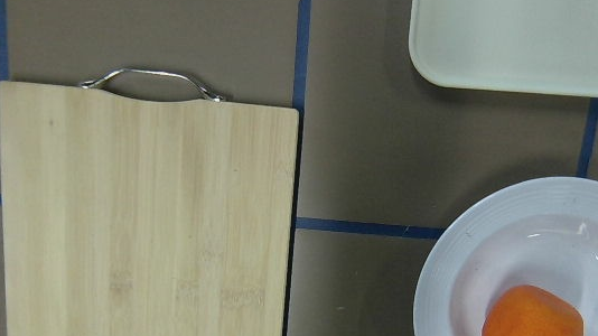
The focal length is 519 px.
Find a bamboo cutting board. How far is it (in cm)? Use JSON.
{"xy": [146, 269], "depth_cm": 44.7}
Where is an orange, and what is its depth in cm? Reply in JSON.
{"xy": [533, 332], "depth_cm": 39.7}
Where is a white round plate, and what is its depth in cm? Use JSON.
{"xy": [441, 323], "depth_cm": 43.6}
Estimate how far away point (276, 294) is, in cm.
45.2
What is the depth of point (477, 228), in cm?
41.6
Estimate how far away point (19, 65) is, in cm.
42.3
